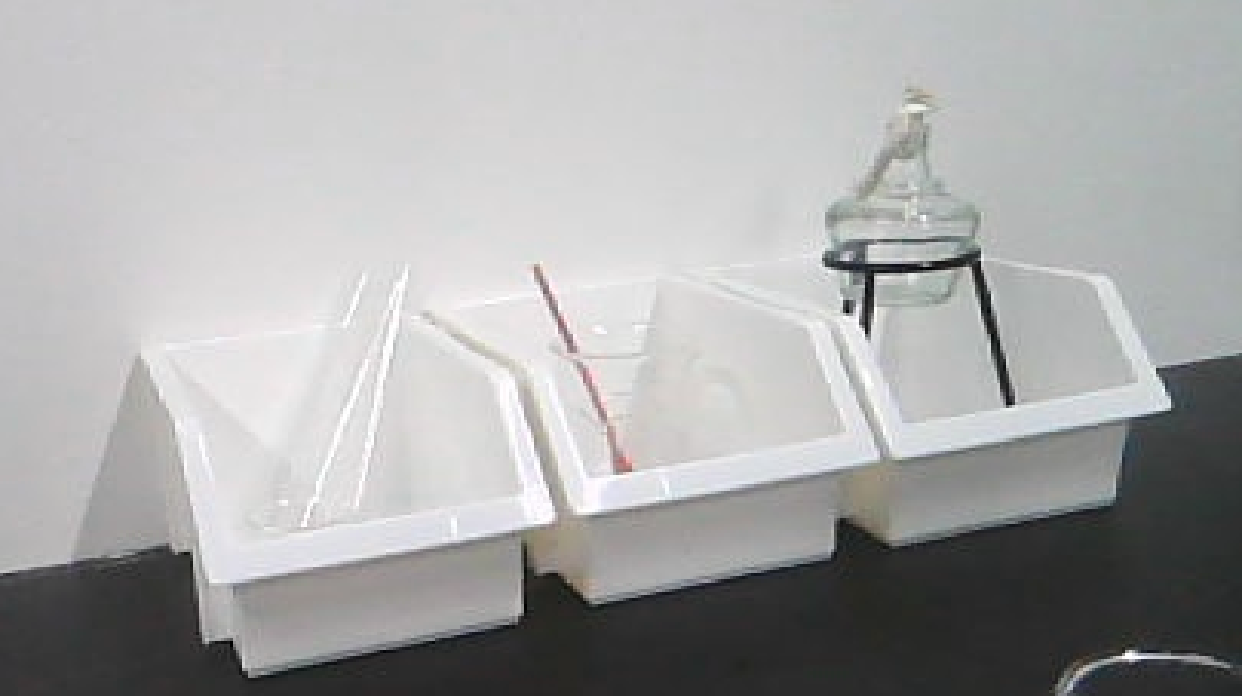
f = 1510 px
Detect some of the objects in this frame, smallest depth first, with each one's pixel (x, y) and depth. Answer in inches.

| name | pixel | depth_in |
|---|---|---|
| white plastic bin | [958, 458] | 28.6 |
| white plastic bin | [455, 482] | 28.7 |
| glass flask | [900, 216] | 30.1 |
| white plastic bin | [697, 433] | 32.3 |

